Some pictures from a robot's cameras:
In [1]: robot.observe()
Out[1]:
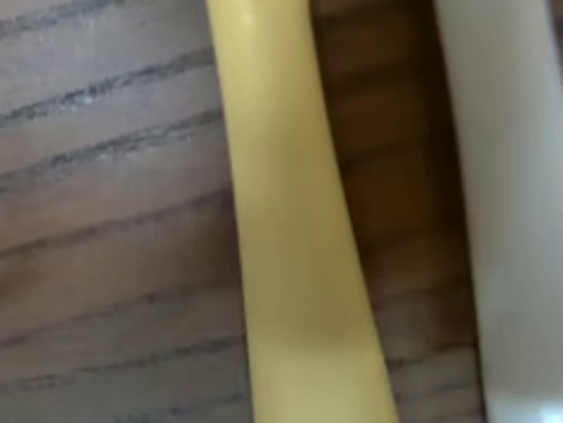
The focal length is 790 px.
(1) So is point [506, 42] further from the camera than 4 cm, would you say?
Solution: yes
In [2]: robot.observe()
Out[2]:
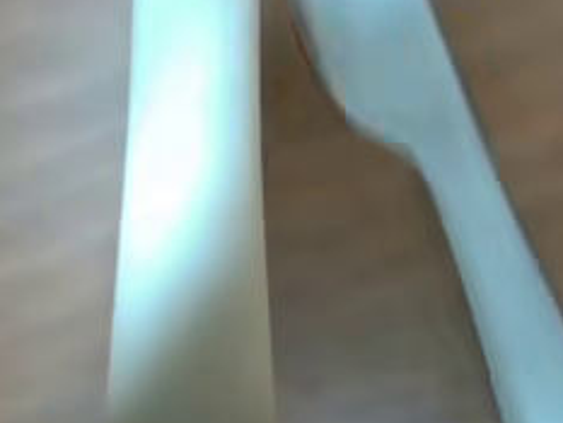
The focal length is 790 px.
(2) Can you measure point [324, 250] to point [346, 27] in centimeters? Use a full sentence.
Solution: The straight-line distance between point [324, 250] and point [346, 27] is 4.4 cm.
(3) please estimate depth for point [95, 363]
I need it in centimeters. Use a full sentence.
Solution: The camera is separated from point [95, 363] by 16.5 cm.
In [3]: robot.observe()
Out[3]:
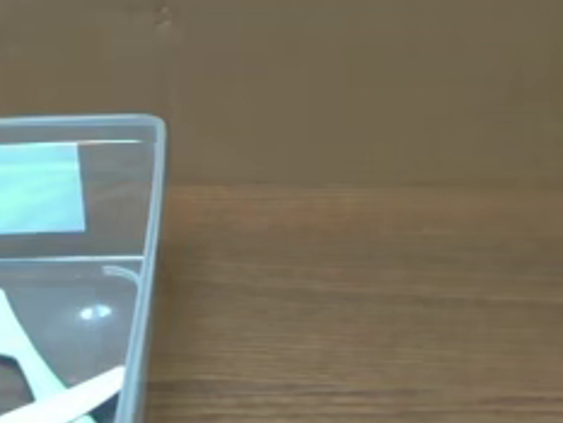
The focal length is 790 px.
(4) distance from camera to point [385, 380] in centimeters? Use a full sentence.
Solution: Relative to the camera, point [385, 380] sits at a depth of 41.7 cm.
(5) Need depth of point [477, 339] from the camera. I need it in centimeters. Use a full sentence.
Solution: From the lens, point [477, 339] is about 44.9 cm away.
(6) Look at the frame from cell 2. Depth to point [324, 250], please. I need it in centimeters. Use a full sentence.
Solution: Point [324, 250] is at a depth of 16.0 cm.
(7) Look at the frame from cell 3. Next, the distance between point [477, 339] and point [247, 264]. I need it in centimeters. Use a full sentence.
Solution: The distance of point [477, 339] from point [247, 264] is about 15.3 cm.
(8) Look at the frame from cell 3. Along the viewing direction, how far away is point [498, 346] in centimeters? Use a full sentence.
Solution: In camera coordinates, point [498, 346] has a depth of 44.5 cm.
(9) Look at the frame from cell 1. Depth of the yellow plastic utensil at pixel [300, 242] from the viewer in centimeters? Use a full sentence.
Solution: The distance from the camera to the yellow plastic utensil at pixel [300, 242] is 10.9 cm.
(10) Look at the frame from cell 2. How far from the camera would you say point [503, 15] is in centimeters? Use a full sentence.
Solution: In camera coordinates, point [503, 15] has a depth of 15.0 cm.
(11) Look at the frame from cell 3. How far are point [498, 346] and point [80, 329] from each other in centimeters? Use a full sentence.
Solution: The real-world distance between point [498, 346] and point [80, 329] is approximately 23.4 cm.
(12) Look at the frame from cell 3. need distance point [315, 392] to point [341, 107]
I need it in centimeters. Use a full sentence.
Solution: Taking depth into account, point [315, 392] and point [341, 107] are 27.1 cm apart.
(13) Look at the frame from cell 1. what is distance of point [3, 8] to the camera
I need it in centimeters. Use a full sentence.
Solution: The camera sees point [3, 8] at a depth of 10.1 cm.
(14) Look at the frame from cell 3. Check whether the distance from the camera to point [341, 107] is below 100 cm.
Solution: yes
